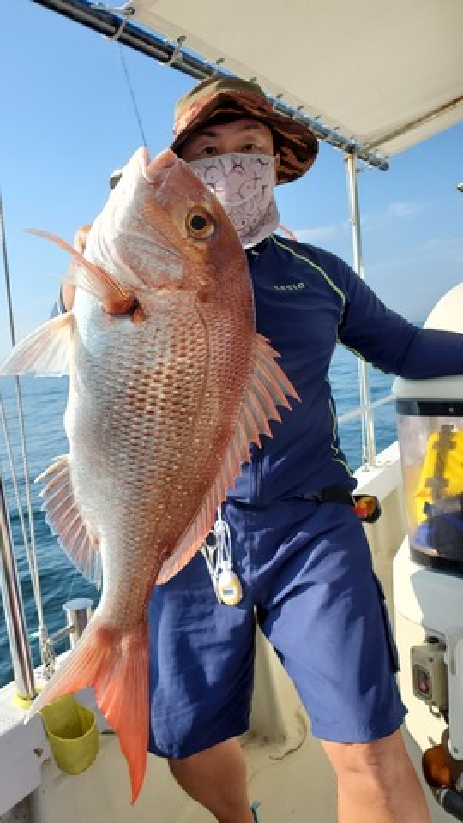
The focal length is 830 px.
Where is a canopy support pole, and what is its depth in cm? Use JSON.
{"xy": [362, 275], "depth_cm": 311.3}
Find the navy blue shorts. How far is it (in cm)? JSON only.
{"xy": [297, 623], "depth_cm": 154.8}
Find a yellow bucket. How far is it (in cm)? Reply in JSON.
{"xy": [71, 734], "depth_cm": 171.9}
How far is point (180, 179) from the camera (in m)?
1.25
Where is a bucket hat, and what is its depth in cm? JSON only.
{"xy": [251, 107], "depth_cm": 158.7}
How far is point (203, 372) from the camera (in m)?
1.24
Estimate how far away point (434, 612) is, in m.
1.75
